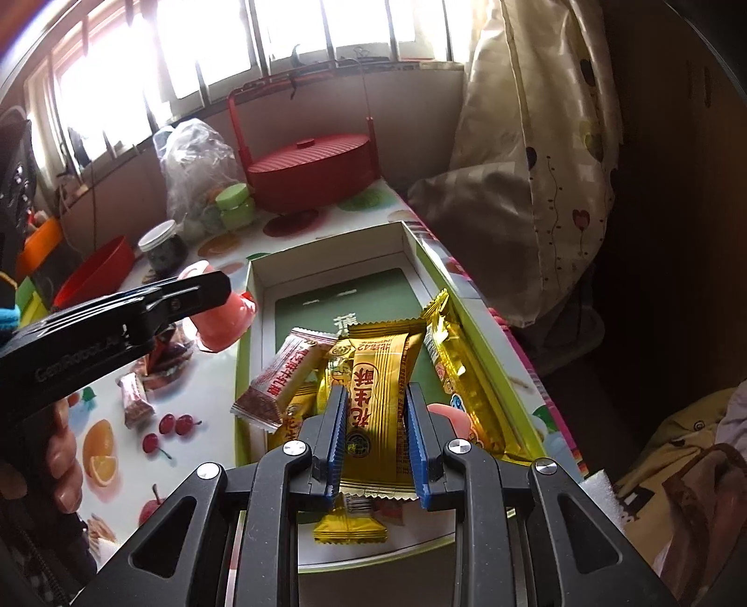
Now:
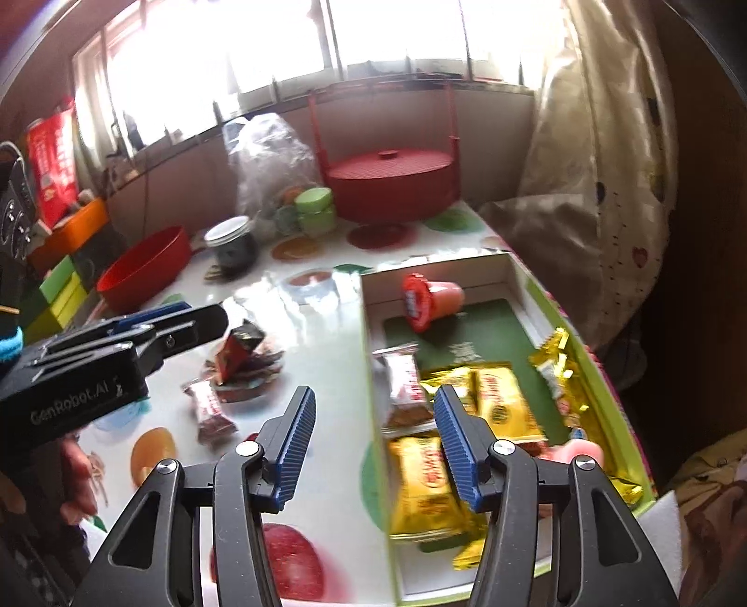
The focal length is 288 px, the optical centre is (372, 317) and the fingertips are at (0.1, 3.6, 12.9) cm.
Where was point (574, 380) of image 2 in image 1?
[453, 343]
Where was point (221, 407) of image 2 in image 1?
[143, 394]
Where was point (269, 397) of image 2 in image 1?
[179, 381]
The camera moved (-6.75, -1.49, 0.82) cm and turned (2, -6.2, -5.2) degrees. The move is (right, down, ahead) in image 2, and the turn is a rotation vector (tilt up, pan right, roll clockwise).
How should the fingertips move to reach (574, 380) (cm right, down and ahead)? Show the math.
In image 1: (453, 343)
Lens distortion: too large to triangulate
Depth ≈ 15.2 cm
Right of the camera ≈ 13.3 cm
Down from the camera ≈ 4.2 cm
From the fingertips = (right, down, depth) − fingertips = (13.3, 4.2, 15.2) − (0.1, 3.6, 12.9) = (13.2, 0.6, 2.3) cm
Would the fingertips close on that exact spot? no
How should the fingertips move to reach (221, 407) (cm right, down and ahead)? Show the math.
In image 1: (143, 394)
Lens distortion: too large to triangulate
Depth ≈ 21.2 cm
Right of the camera ≈ -12.9 cm
Down from the camera ≈ 7.7 cm
From the fingertips = (right, down, depth) − fingertips = (-12.9, 7.7, 21.2) − (0.1, 3.6, 12.9) = (-13.0, 4.1, 8.3) cm
Would the fingertips close on that exact spot? no
